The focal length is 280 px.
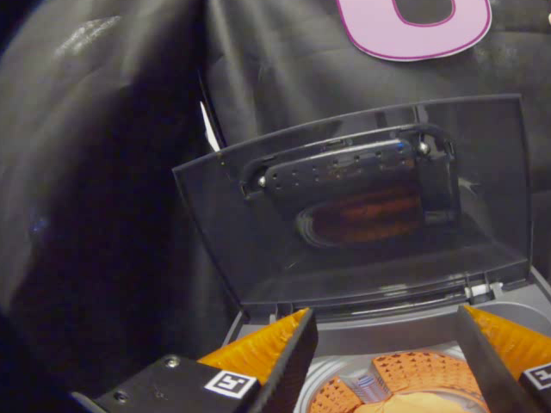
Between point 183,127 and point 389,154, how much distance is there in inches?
14.06

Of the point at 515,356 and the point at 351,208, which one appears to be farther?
the point at 351,208

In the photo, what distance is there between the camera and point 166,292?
39.9cm

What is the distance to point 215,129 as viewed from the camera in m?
0.503

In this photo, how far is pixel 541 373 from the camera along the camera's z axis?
0.041 meters

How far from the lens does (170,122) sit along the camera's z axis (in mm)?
413

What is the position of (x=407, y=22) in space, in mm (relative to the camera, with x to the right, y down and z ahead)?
(178, -350, 333)

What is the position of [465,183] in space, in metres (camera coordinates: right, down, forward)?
(0.165, -0.023, 0.207)

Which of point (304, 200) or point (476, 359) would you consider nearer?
point (476, 359)

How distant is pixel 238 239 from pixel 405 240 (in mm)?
175

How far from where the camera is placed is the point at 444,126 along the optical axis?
19.2 centimetres

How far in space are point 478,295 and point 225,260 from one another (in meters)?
0.280

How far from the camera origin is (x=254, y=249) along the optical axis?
12.06 inches

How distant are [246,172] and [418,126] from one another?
0.163 m

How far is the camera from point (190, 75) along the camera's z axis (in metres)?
0.437

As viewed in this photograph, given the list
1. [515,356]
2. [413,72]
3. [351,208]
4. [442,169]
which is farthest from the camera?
[413,72]

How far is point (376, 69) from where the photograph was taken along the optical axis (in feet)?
1.296

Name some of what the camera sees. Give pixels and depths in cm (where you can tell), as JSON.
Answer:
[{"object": "black cloth wall", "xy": [114, 136]}, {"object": "lid", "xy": [356, 199], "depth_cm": 24.8}]
